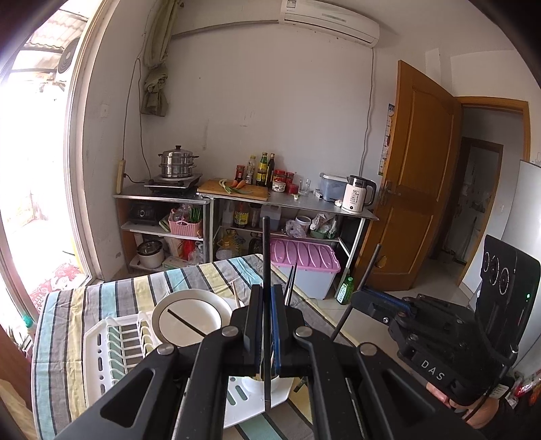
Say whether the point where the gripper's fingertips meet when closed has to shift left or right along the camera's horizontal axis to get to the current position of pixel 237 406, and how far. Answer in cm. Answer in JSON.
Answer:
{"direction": "left", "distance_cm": 5.1}

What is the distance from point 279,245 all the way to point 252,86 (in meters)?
1.293

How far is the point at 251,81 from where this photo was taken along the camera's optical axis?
4.236ft

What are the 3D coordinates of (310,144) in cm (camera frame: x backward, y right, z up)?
(-151.2, 33.5, 73.3)

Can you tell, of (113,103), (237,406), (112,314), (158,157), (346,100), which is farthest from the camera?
(158,157)

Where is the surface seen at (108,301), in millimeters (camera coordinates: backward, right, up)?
(-398, -408, -164)

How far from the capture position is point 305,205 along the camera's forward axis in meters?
1.306

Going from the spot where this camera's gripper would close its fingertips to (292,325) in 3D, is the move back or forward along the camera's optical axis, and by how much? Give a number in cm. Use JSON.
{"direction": "back", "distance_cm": 4.4}

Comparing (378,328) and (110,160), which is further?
(378,328)

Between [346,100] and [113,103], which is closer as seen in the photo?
[113,103]

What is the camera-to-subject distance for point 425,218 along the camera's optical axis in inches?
55.71

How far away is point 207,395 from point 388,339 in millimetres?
1678

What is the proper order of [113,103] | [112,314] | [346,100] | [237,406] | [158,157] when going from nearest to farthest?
[237,406] < [112,314] < [113,103] < [346,100] < [158,157]

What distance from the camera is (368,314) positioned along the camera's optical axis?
0.156m

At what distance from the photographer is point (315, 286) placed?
1.464 metres

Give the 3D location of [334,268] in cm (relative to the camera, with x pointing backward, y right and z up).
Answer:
(-142.2, 47.3, -22.2)

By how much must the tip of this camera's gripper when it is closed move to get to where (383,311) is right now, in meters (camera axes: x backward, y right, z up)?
(-0.013, 0.095, -0.027)

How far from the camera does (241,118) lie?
1.431 metres

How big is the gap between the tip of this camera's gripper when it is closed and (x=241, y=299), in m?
0.410

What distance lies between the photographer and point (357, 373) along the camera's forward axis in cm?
6.3

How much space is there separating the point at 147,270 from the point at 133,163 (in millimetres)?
862

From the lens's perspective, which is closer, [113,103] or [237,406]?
[237,406]

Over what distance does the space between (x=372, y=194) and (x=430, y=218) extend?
77.5cm

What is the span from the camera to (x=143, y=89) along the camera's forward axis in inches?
42.26

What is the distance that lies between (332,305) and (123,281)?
144.7cm

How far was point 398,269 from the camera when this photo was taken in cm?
163.8

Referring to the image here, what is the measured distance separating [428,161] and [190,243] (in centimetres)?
200.7
